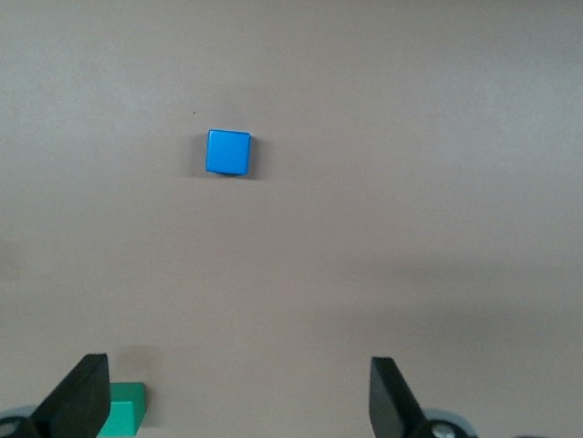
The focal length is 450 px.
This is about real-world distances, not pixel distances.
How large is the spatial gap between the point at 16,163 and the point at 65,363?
10.88 inches

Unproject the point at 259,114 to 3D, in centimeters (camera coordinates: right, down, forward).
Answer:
(-4.1, -13.5, 56.9)

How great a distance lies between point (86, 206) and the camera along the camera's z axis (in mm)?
569

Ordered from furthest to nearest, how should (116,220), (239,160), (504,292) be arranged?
(504,292)
(116,220)
(239,160)

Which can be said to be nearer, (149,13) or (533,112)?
(149,13)

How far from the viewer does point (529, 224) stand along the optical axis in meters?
0.617

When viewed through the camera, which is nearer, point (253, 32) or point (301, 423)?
point (253, 32)

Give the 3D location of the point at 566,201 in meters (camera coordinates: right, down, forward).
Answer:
(0.375, -0.024, 0.616)

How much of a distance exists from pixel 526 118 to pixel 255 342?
1.545 ft

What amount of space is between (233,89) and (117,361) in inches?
15.69

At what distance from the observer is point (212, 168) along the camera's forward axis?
0.523m

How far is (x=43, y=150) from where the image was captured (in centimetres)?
55.4

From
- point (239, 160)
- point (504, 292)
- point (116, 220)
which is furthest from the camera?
point (504, 292)

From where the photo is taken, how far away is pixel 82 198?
1.860 feet

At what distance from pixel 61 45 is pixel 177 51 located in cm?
14.6

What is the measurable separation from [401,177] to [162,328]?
380 mm

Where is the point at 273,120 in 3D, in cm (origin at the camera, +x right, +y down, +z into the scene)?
(-2.3, -12.8, 57.1)

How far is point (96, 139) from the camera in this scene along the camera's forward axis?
1.829 ft

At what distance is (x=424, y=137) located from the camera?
23.20 inches

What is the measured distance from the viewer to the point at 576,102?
0.598m

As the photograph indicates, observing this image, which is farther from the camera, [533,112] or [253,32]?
[533,112]

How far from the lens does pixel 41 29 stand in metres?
0.534

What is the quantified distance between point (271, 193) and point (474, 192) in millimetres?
273
